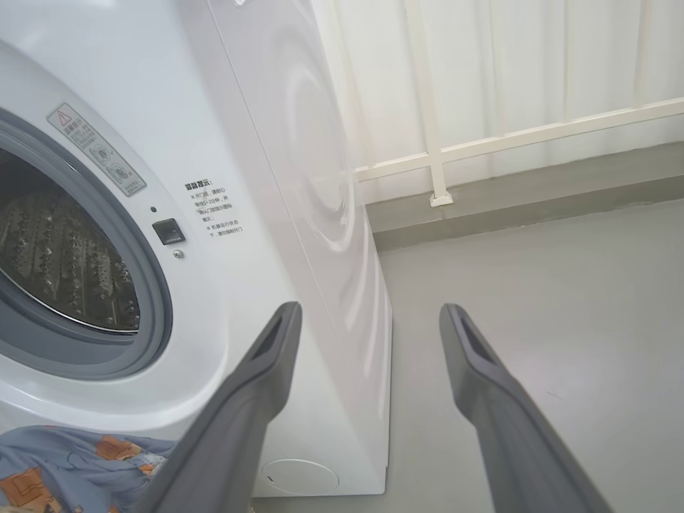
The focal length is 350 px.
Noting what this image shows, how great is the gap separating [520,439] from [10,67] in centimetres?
38.4

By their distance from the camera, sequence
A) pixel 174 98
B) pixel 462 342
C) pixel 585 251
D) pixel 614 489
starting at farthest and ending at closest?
1. pixel 585 251
2. pixel 614 489
3. pixel 174 98
4. pixel 462 342

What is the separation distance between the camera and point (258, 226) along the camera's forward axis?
11.12 inches

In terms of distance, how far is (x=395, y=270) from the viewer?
1058mm

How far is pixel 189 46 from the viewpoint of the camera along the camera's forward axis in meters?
0.231

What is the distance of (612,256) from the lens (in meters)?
0.821

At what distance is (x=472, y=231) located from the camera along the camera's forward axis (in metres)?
1.101

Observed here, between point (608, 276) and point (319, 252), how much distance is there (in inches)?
29.13

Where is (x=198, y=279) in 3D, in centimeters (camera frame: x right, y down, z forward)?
(-13.8, 2.3, 34.0)

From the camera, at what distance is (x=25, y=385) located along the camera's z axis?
474 millimetres

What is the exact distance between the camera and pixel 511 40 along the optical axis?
999 mm

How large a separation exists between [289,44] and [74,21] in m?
0.238

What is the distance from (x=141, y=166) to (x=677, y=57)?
1339 mm

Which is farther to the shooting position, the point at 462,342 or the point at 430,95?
the point at 430,95

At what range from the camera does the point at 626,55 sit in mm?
944

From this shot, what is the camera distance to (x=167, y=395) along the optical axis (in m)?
0.441

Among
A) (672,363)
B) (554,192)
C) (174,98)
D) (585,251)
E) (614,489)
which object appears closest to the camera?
(174,98)

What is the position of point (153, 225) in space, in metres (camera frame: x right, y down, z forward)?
(-0.166, -0.027, 0.317)

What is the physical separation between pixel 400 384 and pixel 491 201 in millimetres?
710

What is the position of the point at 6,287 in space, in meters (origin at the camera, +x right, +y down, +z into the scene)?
(-0.461, 0.043, 0.485)

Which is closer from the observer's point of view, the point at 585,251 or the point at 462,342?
the point at 462,342

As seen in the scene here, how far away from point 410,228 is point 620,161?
71.1cm
